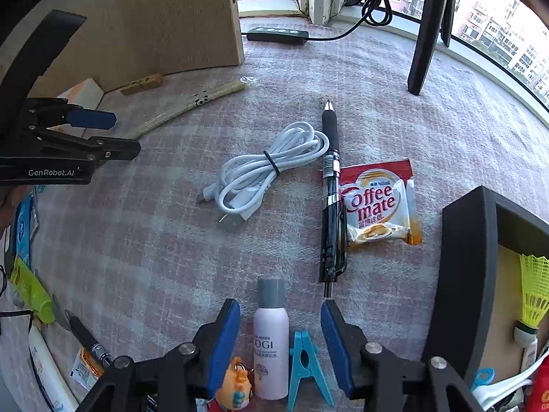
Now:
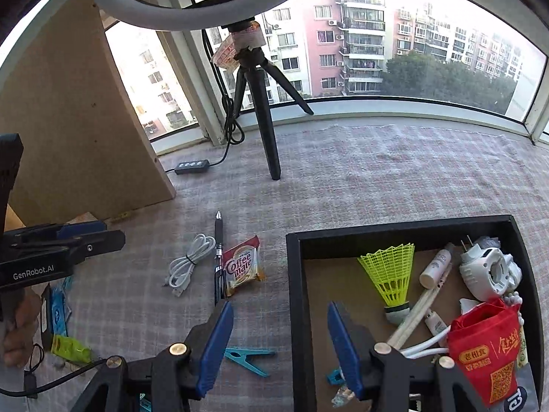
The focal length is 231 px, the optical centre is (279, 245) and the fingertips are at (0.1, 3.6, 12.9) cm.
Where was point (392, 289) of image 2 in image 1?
[535, 306]
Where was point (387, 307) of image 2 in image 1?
[521, 322]
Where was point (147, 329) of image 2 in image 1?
[152, 283]
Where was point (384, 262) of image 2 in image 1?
out of view
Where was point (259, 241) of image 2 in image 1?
[411, 172]
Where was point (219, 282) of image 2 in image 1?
[336, 222]
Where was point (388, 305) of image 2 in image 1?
[523, 321]
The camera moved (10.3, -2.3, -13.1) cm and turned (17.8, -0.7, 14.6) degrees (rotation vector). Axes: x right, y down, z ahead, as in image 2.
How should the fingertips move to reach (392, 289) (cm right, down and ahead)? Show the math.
In image 1: (535, 306)
Lens distortion: too large to triangulate
Depth by eye: about 20.5 cm
Right of the camera: about 11.2 cm
Down from the camera: about 4.4 cm
Offset = (right, down, depth) - fingertips = (11.2, 4.4, 20.5) - (0.1, 3.6, 12.9) = (11.1, 0.8, 7.6) cm
Would closing now pinch that exact spot? no
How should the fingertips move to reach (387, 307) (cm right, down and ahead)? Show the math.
In image 1: (521, 322)
Lens distortion: too large to triangulate
Depth by eye: about 21.1 cm
Right of the camera: about 11.0 cm
Down from the camera: about 6.3 cm
Offset = (right, down, depth) - fingertips = (11.0, 6.3, 21.1) - (0.1, 3.6, 12.9) = (10.9, 2.7, 8.2) cm
Would closing now pinch that exact spot? no
